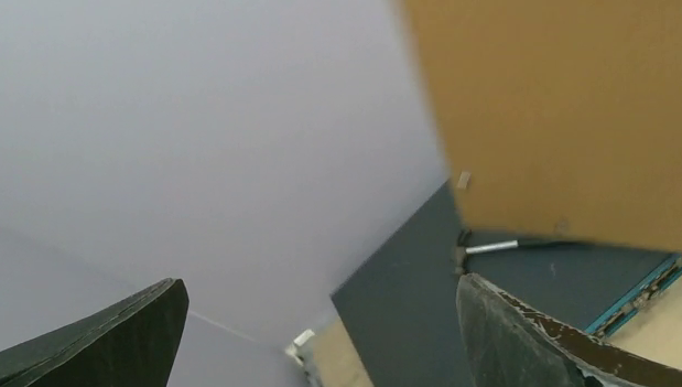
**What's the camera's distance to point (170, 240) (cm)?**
61.3 centimeters.

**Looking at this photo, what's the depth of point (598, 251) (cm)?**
48.6 centimeters.

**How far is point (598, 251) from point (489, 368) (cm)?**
43.8 centimeters.

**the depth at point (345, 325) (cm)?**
66.1 centimeters.

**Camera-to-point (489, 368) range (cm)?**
11.5 centimeters.

